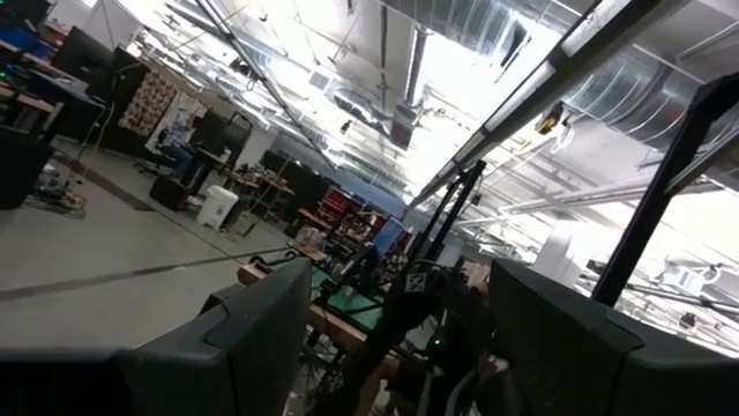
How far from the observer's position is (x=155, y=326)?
2.578 meters

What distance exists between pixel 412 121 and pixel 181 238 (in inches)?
130.30

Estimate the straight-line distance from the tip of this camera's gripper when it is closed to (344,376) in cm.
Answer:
69.0

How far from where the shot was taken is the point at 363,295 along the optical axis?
2.151 metres

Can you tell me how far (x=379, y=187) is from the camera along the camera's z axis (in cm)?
588.0

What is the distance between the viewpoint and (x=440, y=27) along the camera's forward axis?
2486 millimetres

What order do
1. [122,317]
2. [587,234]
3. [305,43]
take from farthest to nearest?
[305,43], [587,234], [122,317]

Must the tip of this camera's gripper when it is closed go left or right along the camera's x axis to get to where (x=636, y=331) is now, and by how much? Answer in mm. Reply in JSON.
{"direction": "right", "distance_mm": 37}

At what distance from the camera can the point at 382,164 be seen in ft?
19.151

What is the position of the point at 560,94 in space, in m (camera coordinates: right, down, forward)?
(0.966, -0.599, 1.903)

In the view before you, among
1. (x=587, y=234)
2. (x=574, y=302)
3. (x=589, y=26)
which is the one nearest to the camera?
(x=574, y=302)

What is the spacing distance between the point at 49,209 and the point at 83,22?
8.603ft

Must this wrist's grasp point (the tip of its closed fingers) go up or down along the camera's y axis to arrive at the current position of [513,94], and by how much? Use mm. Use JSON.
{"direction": "up", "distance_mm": 747}

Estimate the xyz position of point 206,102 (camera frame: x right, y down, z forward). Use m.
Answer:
(-2.584, -1.699, 5.805)

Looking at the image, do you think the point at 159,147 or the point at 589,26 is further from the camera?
the point at 159,147

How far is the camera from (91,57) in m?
4.357

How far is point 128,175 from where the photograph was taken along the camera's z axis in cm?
592.4

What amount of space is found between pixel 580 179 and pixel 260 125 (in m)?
4.664

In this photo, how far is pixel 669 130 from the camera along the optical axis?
2293 mm

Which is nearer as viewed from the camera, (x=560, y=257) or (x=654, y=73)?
(x=654, y=73)

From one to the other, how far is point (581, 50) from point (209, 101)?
5.569m

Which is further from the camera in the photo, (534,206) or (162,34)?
(162,34)

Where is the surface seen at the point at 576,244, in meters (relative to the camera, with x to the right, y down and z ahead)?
(2.579, 0.416, 4.684)

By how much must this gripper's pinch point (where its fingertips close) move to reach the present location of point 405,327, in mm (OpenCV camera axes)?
(52, 194, 576)

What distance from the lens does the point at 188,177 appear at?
572.5cm

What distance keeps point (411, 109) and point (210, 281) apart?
313.9 cm

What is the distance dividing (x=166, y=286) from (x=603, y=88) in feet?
11.952
